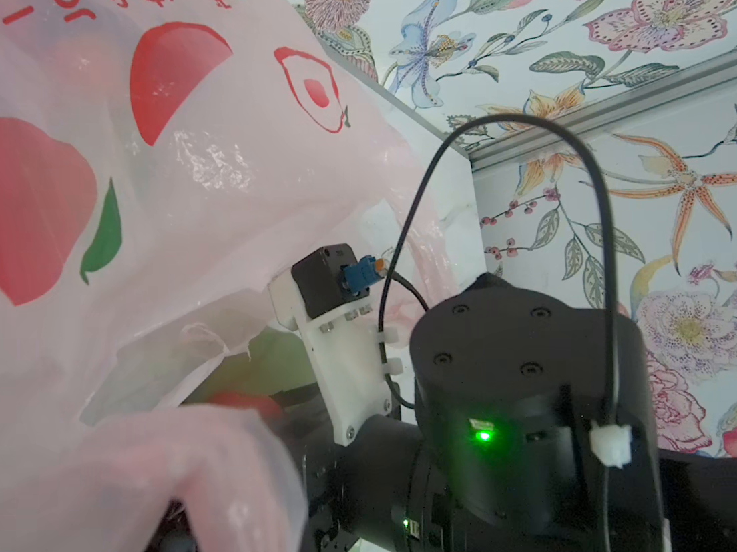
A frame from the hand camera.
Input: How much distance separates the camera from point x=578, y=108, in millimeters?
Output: Point x=578, y=108 sits about 829 millimeters away.
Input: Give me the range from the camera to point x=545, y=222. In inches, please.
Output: About 34.1 inches.
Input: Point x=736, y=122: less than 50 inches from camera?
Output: Yes
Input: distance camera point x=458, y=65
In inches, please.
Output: Approximately 27.6 inches.
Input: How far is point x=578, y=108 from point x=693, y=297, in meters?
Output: That's roughly 0.314 meters.
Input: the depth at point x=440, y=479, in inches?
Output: Its depth is about 8.5 inches.
